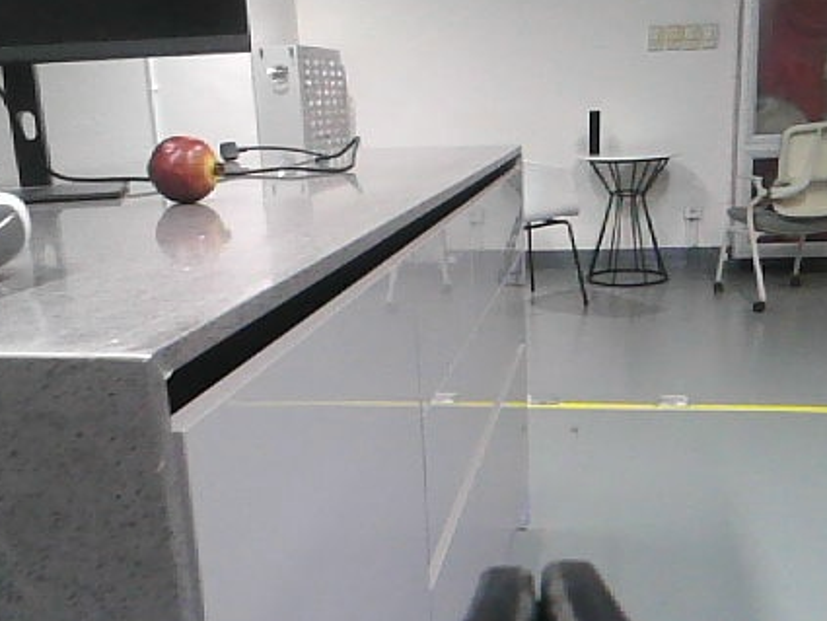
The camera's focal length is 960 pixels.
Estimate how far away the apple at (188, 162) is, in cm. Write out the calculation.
True size: about 8.2 cm
Endpoints: (160, 191), (207, 144)
Apparent size = sqrt((207 - 160)^2 + (191 - 144)^2) = 66 px
Distance from the camera = focal length * true size / apparent size = 960 * 8.2 / 66 = 119.3 cm
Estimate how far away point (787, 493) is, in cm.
248.1
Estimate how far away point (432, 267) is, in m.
1.216
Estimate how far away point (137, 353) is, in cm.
50.2
